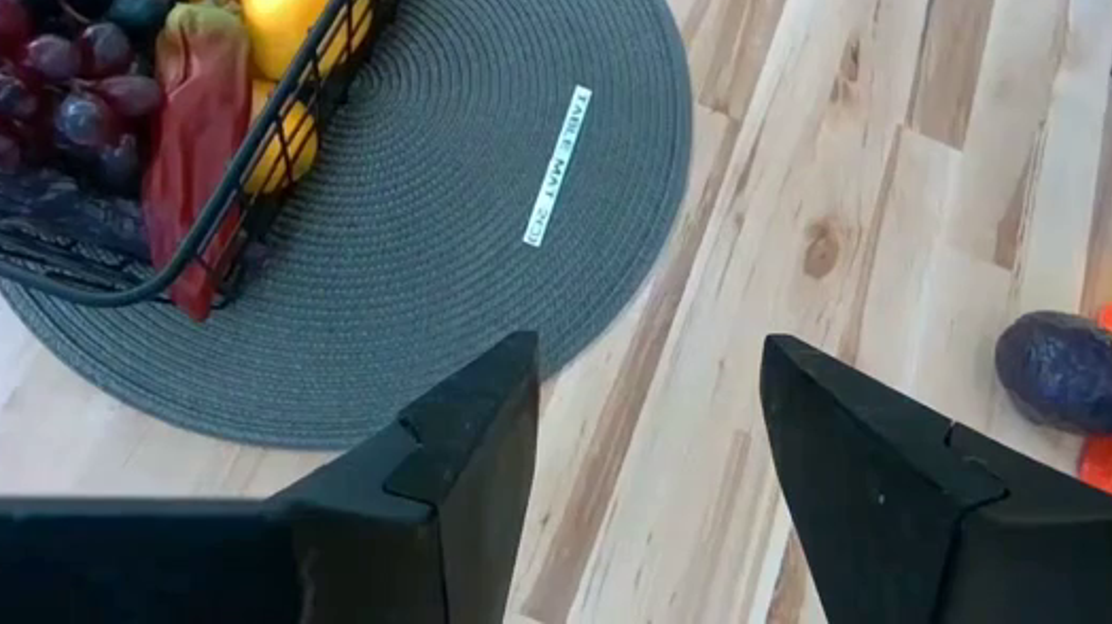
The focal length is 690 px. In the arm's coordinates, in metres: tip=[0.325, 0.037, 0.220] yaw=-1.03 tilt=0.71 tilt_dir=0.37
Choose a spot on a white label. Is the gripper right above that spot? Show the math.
White label: at (546, 200)
Going straight down, the gripper lands at: (556, 453)
Gap right in the image ≈ -0.007 m
Gap up in the image ≈ 0.127 m
Image right, in the arm's axes = (cos(yaw), sin(yaw)) = (cos(-1.03), sin(-1.03)) = (0.515, -0.857)
Image up, in the arm's axes = (-sin(yaw), cos(yaw)) = (0.857, 0.515)
Move = gap right × image right + gap up × image up = -0.007 × (0.515, -0.857) + 0.127 × (0.857, 0.515) = (0.105, 0.071) m
Target = tip + move = (0.325, 0.037) + (0.105, 0.071) = (0.430, 0.108) m
Length of the move = √(0.105² + 0.071²) = 0.127 m
Lined up (within 0.02 m)? 0.127 ≥ 0.02, so no
